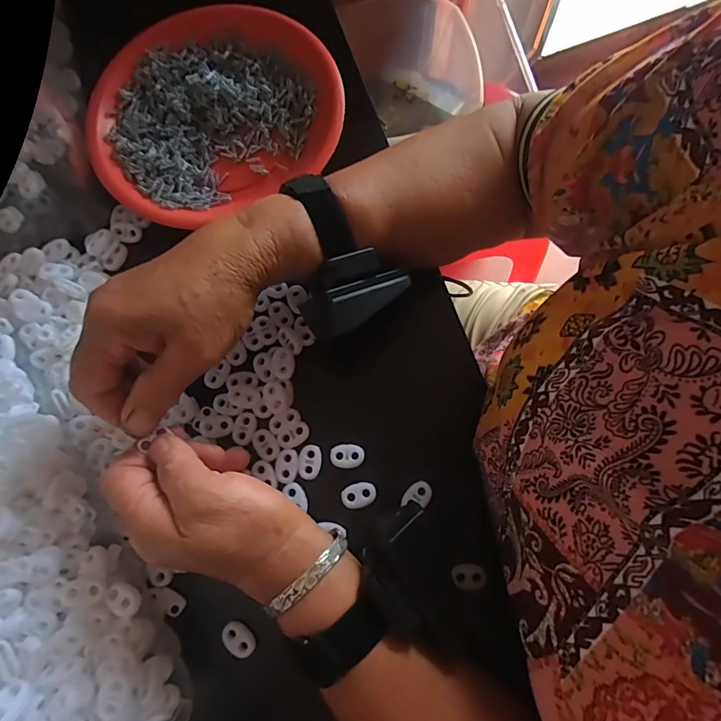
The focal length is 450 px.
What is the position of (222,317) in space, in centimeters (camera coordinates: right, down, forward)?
(-7.2, -2.3, 24.1)

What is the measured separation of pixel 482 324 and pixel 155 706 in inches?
16.88

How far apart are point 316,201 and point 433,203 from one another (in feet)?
0.237

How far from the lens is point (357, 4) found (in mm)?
601

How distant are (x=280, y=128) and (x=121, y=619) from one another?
13.86 inches

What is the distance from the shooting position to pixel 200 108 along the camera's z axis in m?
0.360

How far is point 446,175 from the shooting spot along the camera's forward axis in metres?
0.279

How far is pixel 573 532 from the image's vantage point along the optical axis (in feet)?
0.639

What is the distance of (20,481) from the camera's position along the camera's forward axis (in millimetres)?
280

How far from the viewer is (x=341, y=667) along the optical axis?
0.700 feet

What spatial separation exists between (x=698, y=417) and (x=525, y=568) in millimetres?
109

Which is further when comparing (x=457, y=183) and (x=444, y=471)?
(x=444, y=471)

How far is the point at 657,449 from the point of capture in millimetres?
171

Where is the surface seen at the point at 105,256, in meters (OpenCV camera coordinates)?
(-0.192, -0.079, 0.347)

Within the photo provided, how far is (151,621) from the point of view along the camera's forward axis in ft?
0.894

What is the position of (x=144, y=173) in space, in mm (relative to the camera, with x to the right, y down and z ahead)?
(-164, -141, 347)

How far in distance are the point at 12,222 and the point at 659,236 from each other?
436 millimetres

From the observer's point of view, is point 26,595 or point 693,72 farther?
point 26,595

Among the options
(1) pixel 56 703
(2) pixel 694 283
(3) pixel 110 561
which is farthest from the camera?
(3) pixel 110 561

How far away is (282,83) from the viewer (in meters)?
0.364

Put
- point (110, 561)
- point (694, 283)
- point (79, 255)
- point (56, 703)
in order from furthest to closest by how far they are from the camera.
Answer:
1. point (79, 255)
2. point (110, 561)
3. point (56, 703)
4. point (694, 283)

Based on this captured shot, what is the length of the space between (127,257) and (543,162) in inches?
11.90

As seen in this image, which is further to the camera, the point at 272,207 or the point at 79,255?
the point at 79,255
